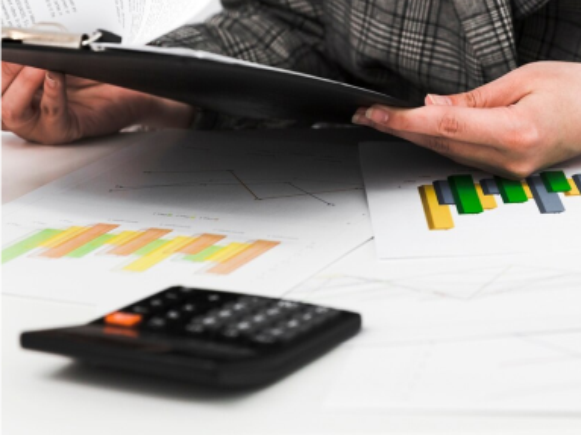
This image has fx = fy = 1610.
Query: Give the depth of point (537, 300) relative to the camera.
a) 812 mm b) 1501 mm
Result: a) 812 mm
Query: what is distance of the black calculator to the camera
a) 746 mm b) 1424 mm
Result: a) 746 mm
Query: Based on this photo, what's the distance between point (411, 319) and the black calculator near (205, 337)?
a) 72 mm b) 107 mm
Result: b) 107 mm
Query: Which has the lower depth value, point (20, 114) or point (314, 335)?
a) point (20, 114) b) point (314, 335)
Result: b) point (314, 335)
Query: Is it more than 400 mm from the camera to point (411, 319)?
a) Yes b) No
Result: a) Yes
